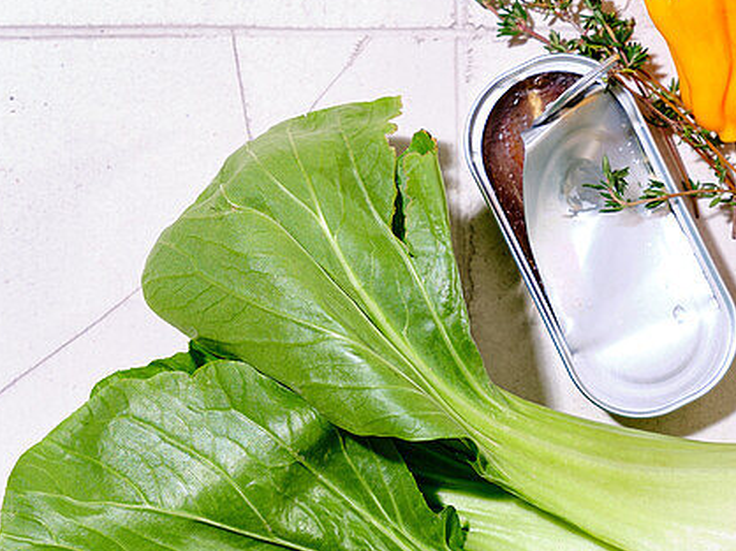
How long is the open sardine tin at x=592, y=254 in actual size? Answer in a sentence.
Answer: I'd guess 10.6 cm.
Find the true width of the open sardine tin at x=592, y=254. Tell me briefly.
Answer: About 4.9 cm, judging by the image.
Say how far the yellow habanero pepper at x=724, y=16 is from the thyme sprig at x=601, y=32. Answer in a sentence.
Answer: That's roughly 3.4 cm.
